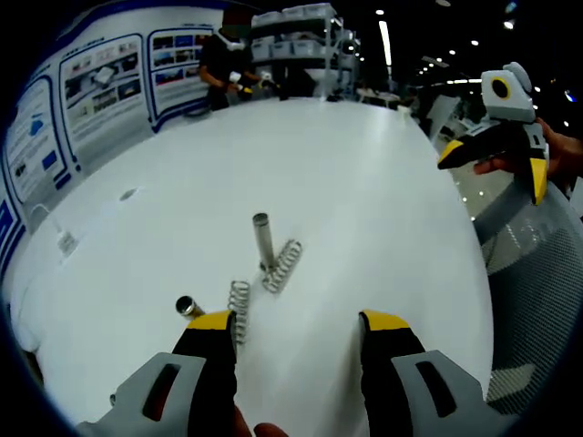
[request] Give a pixel on a spring, and its distance along the optical axis in inches.
[reply] 283,265, 7in
[request] Distance from camera: which is greater, the spot at pixel 316,370 or the spot at pixel 378,198? Tell me briefly.
[reply] It's the spot at pixel 378,198.
[request] I wonder if the spot at pixel 416,314 is further away from the camera than the spot at pixel 207,159. Reply YES or NO.
[reply] NO
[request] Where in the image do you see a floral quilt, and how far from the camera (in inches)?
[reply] I don't see a floral quilt.
